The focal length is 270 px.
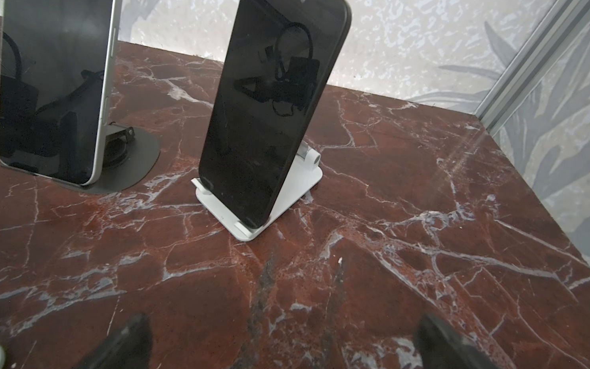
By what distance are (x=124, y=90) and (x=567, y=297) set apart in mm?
471

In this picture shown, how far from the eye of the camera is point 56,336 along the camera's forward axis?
145 millimetres

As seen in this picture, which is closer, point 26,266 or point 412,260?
point 26,266

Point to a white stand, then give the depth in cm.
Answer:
(303, 188), 24.4 cm

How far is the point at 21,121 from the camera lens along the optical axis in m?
0.167

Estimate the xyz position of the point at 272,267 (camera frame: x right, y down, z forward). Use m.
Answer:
(-0.017, 0.057, 0.199)

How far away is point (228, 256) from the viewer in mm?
197

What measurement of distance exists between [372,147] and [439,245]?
124mm

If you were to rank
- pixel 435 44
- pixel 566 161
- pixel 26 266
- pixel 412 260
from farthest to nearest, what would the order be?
pixel 435 44
pixel 566 161
pixel 412 260
pixel 26 266

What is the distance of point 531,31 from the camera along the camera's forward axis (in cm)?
39.2

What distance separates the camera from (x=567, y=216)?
350 millimetres

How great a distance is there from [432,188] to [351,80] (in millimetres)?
231

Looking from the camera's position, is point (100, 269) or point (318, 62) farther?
point (100, 269)

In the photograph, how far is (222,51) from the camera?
0.418m

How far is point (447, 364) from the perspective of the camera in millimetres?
81

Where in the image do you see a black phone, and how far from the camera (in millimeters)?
[272, 97], 161 millimeters

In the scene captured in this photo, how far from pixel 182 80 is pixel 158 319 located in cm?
27.4

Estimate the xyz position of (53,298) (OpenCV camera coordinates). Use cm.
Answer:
(-14.5, 6.4, 15.6)

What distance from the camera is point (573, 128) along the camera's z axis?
1.165 ft
